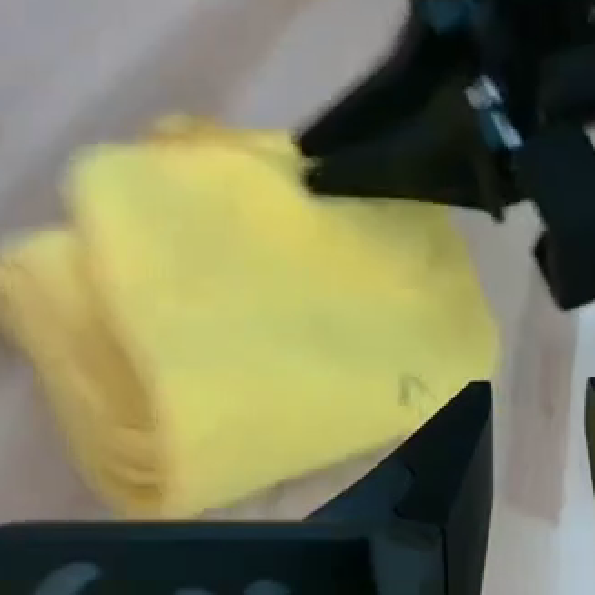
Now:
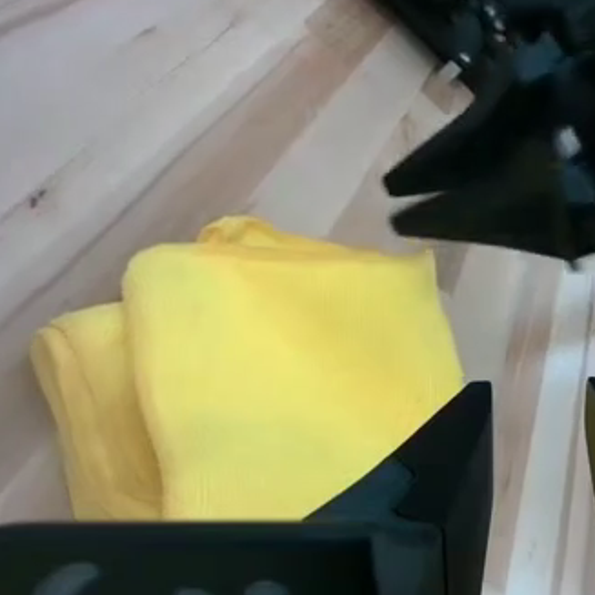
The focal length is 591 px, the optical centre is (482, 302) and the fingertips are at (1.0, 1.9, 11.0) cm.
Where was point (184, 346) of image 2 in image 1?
[152, 262]
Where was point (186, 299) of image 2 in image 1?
[149, 210]
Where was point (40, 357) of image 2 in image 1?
out of view
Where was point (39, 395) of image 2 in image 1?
out of view
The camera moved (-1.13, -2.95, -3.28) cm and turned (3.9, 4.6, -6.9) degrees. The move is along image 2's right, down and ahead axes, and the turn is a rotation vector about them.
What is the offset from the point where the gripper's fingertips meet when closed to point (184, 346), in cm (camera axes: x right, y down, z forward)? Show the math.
Same point in image 1: (152, 262)
Lens distortion: small
Without the rotation = (152, 262) rotated by (-3.9, -4.6, 6.9) degrees = (94, 257)
Disparity in x = 94 - 184 = -90 px
Pixels from centre = 94 - 482 = -388 px
Depth = (focal length * move right - pixels from centre * move ahead) / disparity = (591 * (-1.13) - (-388) * (-3.28)) / (-90) = (-667.83 - 1272.64) / (-90) = -1940.47 / (-90) = 21.6 cm
Right of the camera = (x - centre x) * depth / focal length = (184 - 482) * 21.6 / 591 = -10.9 cm
Down from the camera = (y - centre y) * depth / focal length = (346 - 302) * 21.6 / 591 = 1.6 cm
Offset = (right, down, depth) - fingertips = (-10.9, 1.6, 21.6) - (1.0, 1.9, 11.0) = (-11.9, -0.3, 10.6) cm
Is that point where the fingertips would close? no
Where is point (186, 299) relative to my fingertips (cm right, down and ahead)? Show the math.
Same point in image 1: (149, 210)
Lens distortion: small
Without the rotation = (149, 210) rotated by (-3.9, -4.6, 6.9) degrees = (99, 204)
Disparity in y = 204 - 299 = -95 px
Pixels from centre = 204 - 302 = -98 px
Depth = (focal length * move down - pixels from centre * move ahead) / disparity = (591 * (-2.95) - (-98) * (-3.28)) / (-95) = (-1743.45 - 321.44) / (-95) = -2064.89 / (-95) = 21.7 cm
Right of the camera = (x - centre x) * depth / focal length = (186 - 482) * 21.7 / 591 = -10.9 cm
Down from the camera = (y - centre y) * depth / focal length = (299 - 302) * 21.7 / 591 = -0.1 cm
Offset = (right, down, depth) - fingertips = (-10.9, -0.1, 21.7) - (1.0, 1.9, 11.0) = (-11.9, -2.0, 10.7) cm
Is that point where the fingertips would close? no
